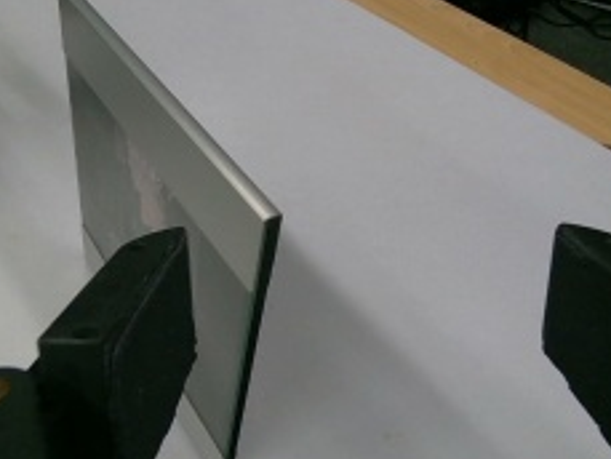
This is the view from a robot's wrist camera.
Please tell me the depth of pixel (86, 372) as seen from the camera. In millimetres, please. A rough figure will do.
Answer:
67 mm
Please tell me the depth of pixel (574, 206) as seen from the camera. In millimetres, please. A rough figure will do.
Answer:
363 mm
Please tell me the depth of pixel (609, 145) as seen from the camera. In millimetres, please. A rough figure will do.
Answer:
430 mm
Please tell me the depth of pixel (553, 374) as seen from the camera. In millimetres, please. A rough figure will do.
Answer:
289 mm
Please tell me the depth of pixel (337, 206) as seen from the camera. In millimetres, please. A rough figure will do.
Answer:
362 mm
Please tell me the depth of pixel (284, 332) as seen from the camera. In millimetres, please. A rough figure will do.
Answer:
305 mm
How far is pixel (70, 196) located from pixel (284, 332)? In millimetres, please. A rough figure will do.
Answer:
170 mm
